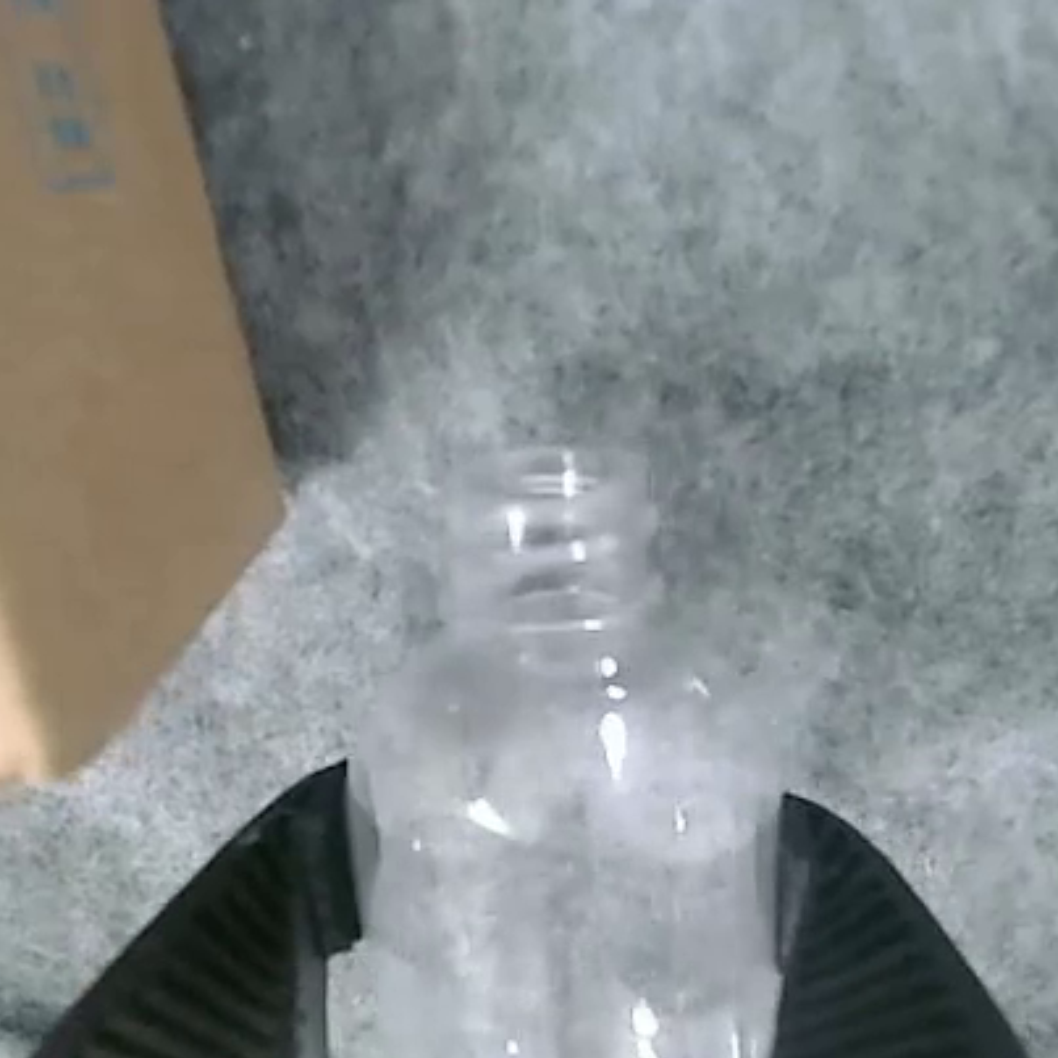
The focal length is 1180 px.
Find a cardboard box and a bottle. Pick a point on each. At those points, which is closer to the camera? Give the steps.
Cardboard box: pixel (3, 486), depth ≈ 6.8 cm
Bottle: pixel (563, 802), depth ≈ 12.5 cm
Compare the depths: 6.8 < 12.5
Closer: cardboard box
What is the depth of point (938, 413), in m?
0.12
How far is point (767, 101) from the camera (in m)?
0.11
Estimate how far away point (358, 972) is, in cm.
15.3
